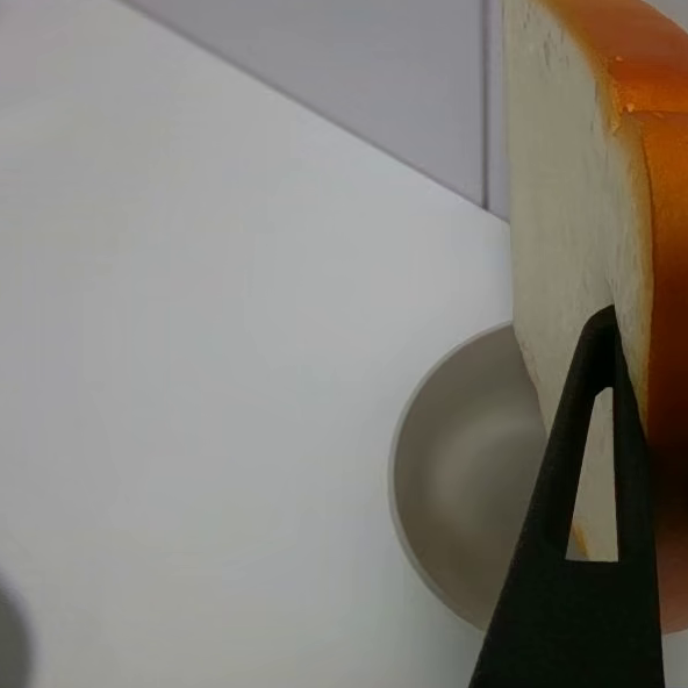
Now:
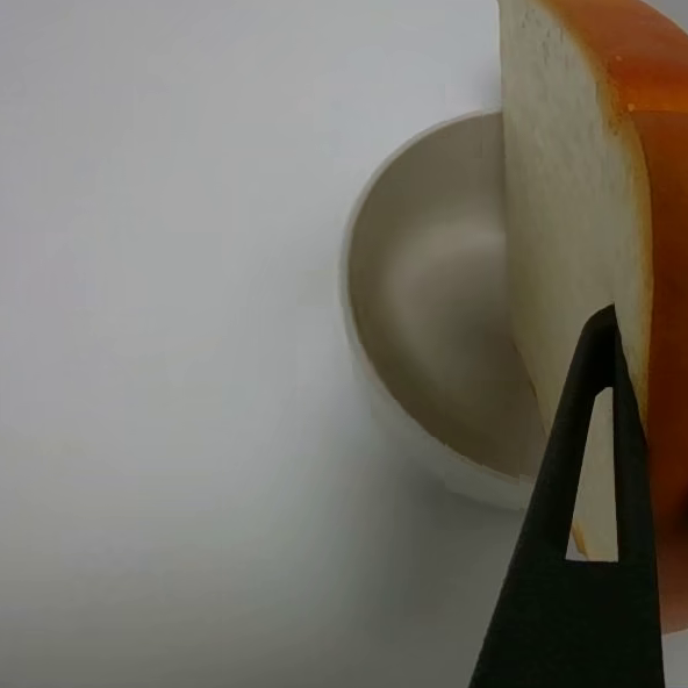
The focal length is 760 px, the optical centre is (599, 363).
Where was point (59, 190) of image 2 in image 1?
[136, 499]
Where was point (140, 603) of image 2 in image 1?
out of view
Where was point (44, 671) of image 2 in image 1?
out of view
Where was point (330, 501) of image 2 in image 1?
out of view
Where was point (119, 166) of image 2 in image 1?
[178, 464]
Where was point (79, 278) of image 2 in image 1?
[166, 570]
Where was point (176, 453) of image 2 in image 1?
out of view
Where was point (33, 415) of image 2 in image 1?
out of view
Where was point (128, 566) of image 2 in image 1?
out of view
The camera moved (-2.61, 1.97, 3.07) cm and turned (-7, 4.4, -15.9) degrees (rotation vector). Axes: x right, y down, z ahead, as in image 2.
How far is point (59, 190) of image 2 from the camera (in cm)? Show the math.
Same point in image 1: (136, 499)
Lens distortion: small
With the camera's turn undone = (136, 499) rotated by (7, -4.4, 15.9) degrees = (47, 265)
Disparity in y = 265 - 190 = 75 px
Pixels from centre = 265 - 363 = -98 px
Depth = (focal length * move down - pixels from centre * move ahead) / disparity = (760 * 1.97 - (-98) * 3.07) / 75 = (1497.2 - (-300.86)) / 75 = 1798.06 / 75 = 24.0 cm
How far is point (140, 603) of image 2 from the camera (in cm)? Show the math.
Same point in image 1: out of view, so can't triangulate
Depth: about 20.1 cm
